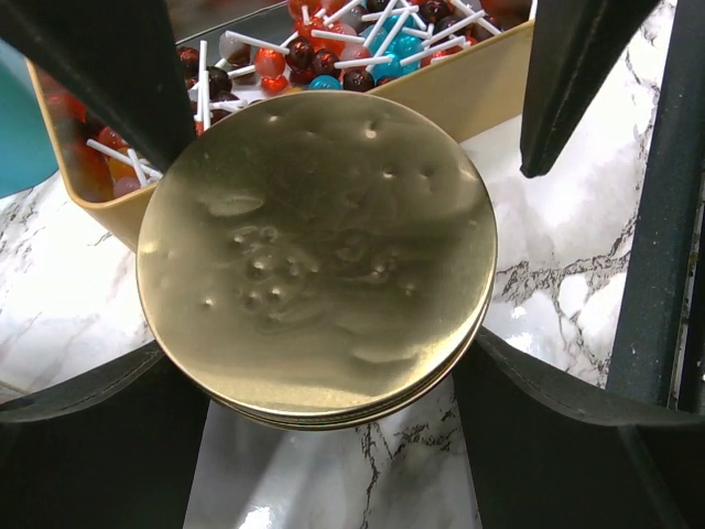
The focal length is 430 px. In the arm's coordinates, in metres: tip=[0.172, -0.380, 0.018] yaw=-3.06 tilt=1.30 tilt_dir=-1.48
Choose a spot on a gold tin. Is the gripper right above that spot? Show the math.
Gold tin: at (316, 252)
Where the gripper would land: (337, 324)
Error right in the picture ≈ 0.001 m
Error up in the picture ≈ -0.002 m
Picture right, in the arm's axes = (cos(yaw), sin(yaw)) = (cos(-3.06), sin(-3.06)) = (-0.997, -0.082)
Picture up, in the arm's axes = (-sin(yaw), cos(yaw)) = (0.082, -0.997)
Move = error right × picture right + error up × picture up = 0.001 × (-0.997, -0.082) + (-0.002) × (0.082, -0.997) = (-0.001, 0.002) m
New position = tip + move = (0.172, -0.380) + (-0.001, 0.002) = (0.171, -0.378) m
Length of the move = √((-0.001)² + 0.002²) = 0.002 m
Lined up (within 0.02 m)? 0.002 < 0.02, so yes
